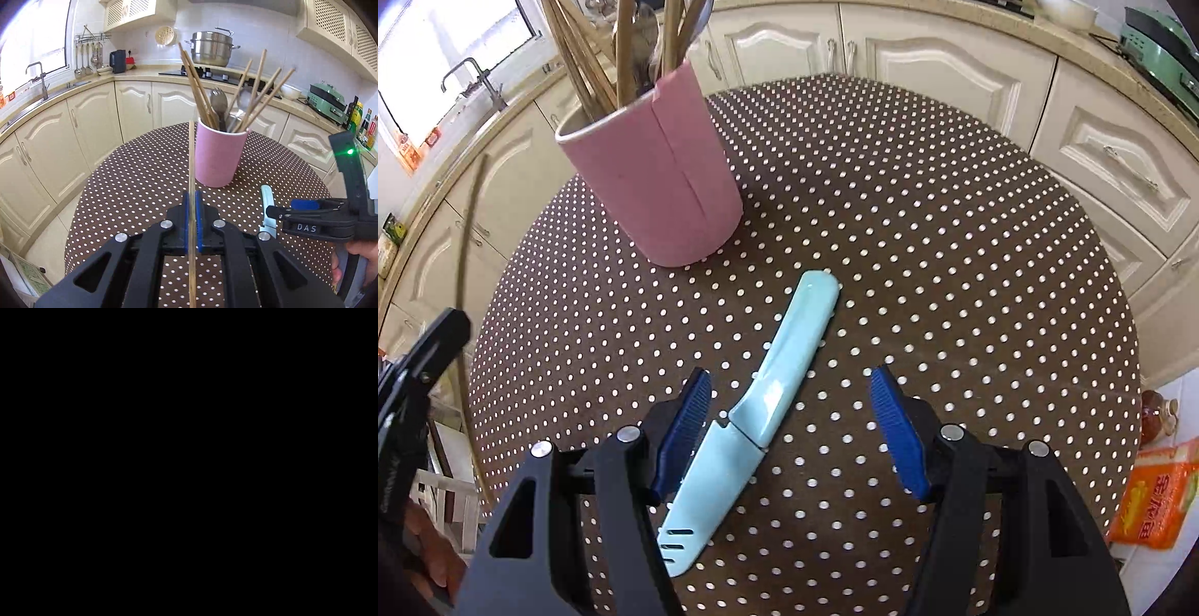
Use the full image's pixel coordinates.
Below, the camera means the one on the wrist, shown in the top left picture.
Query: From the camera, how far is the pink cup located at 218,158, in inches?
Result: 8.4 in.
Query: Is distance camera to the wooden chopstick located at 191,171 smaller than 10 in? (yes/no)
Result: Yes.
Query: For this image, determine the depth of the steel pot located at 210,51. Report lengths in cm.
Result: 73.4 cm.
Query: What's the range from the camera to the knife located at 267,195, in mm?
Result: 234 mm.
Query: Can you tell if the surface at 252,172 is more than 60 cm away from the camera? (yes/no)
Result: No.
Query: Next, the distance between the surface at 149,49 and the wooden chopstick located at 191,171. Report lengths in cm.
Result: 166.2 cm.
